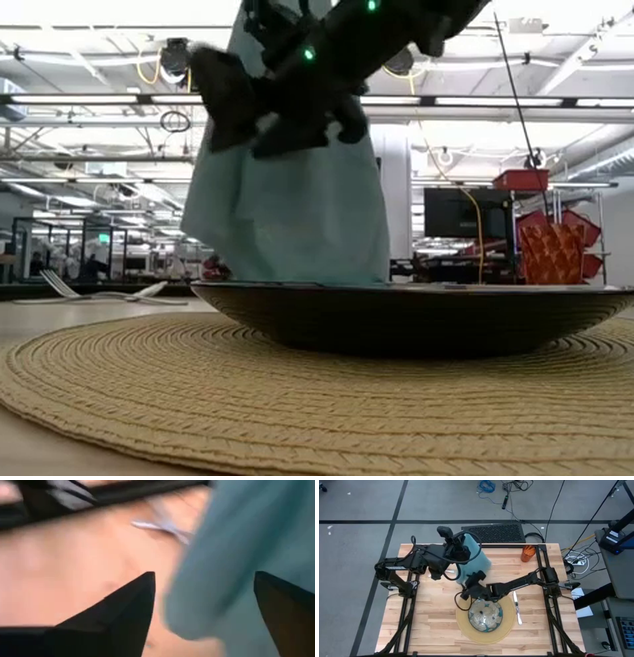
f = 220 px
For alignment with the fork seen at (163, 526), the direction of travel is left.
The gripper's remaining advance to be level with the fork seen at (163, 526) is 282mm.
